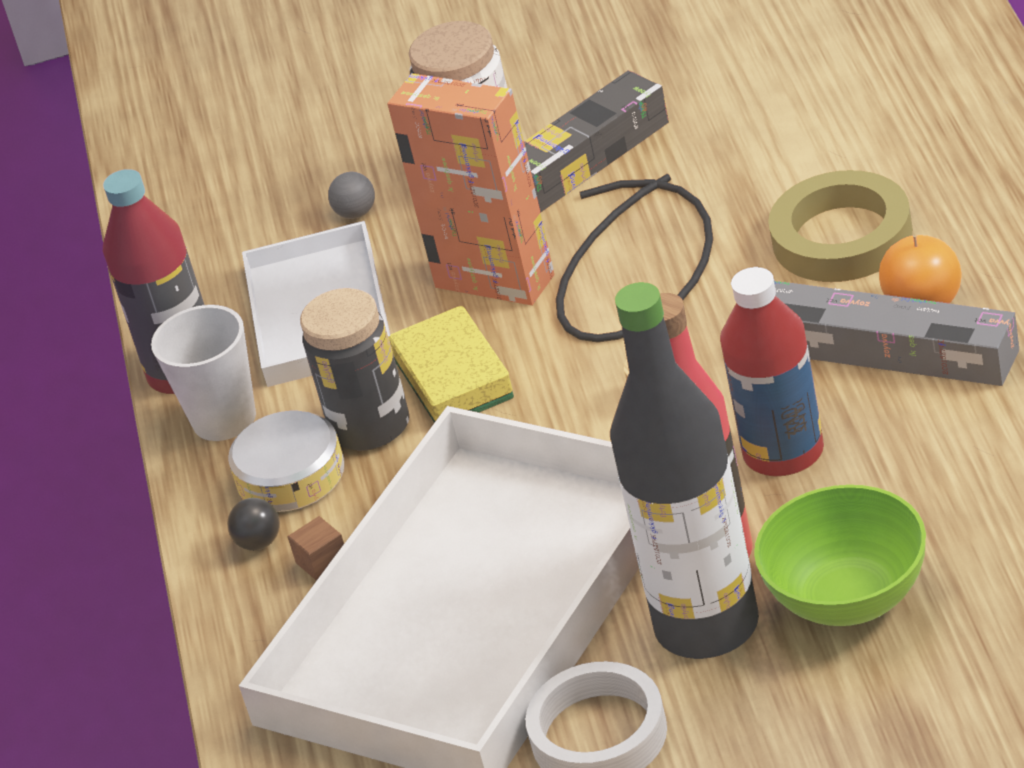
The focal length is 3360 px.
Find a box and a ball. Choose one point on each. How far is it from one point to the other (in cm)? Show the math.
Box: at (904, 333), depth ≈ 252.5 cm
Ball: at (253, 524), depth ≈ 250.9 cm
Offset across the image ≈ 50.9 cm
Depth offset = 252.5 - 250.9 = 1.6 cm
Total distance = √(offset across the image² + depth offset²) = √(50.9² + 1.6²) = 50.9 cm
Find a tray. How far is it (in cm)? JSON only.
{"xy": [454, 599], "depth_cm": 245.0}
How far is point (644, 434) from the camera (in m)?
2.24
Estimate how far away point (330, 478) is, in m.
2.56
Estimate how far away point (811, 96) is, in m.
2.84
